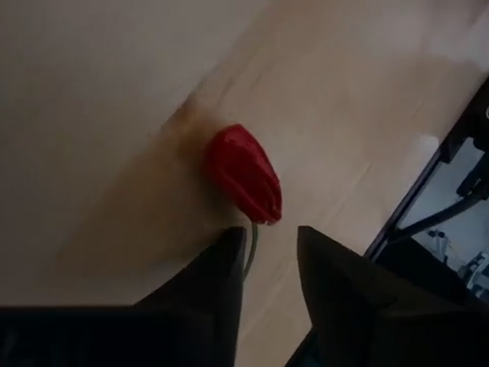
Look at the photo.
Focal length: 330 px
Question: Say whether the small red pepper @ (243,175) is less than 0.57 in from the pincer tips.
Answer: Nope

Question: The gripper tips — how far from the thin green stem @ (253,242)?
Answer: 0.7 cm

